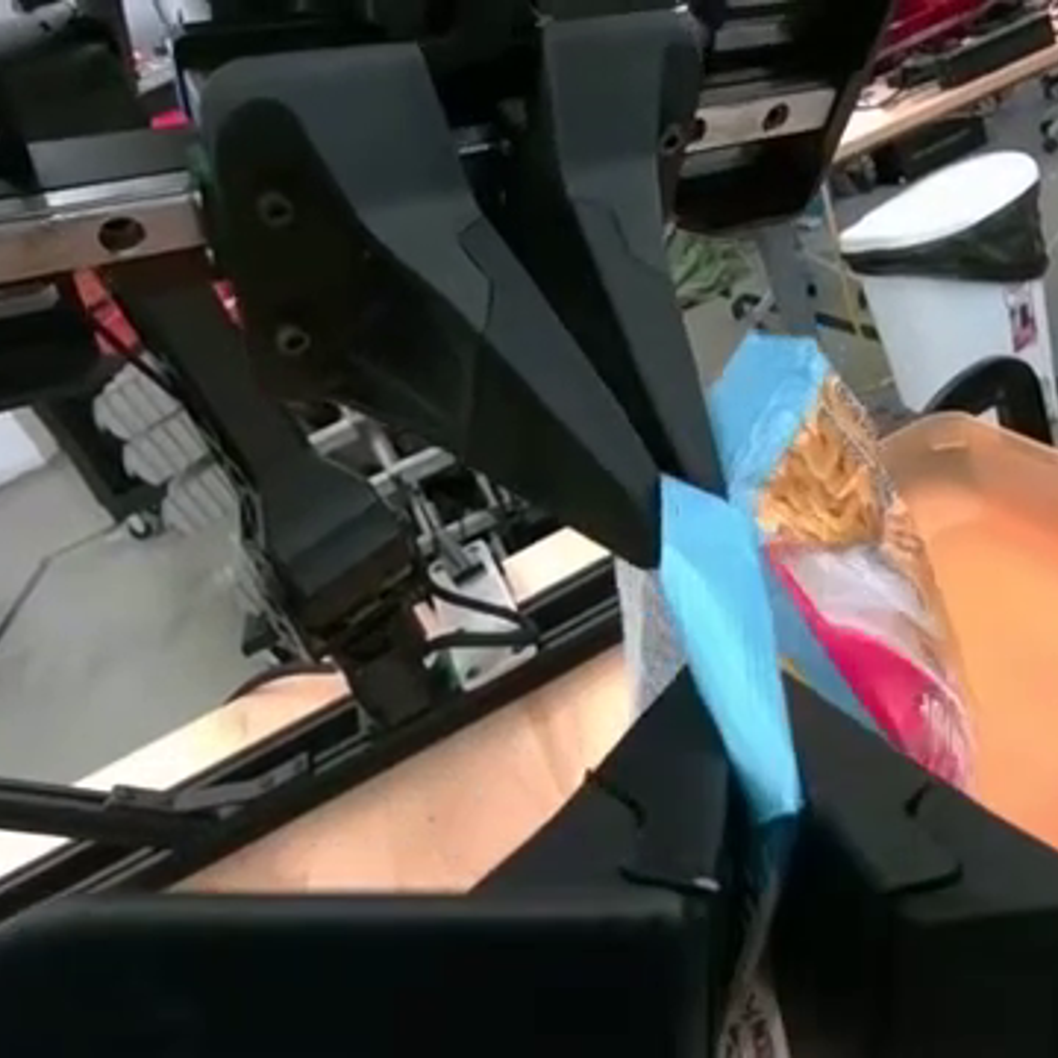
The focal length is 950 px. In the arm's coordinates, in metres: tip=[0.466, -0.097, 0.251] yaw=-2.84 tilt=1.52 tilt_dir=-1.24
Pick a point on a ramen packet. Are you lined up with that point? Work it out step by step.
Ramen packet: at (859, 618)
Where the gripper would land if it went straight down: (724, 697)
Offset right in the image ≈ 0.018 m
Offset up in the image ≈ 0.015 m
Image right, in the arm's axes = (cos(yaw), sin(yaw)) = (cos(-2.84), sin(-2.84)) = (-0.955, -0.297)
Image up, in the arm's axes = (-sin(yaw), cos(yaw)) = (0.297, -0.955)
Move = offset right × image right + offset up × image up = 0.018 × (-0.955, -0.297) + 0.015 × (0.297, -0.955) = (-0.013, -0.020) m
Target = tip + move = (0.466, -0.097) + (-0.013, -0.020) = (0.453, -0.117) m
Length of the move = √((-0.013)² + (-0.020)²) = 0.024 m
Lined up (within 0.02 m)? 0.024 ≥ 0.02, so no
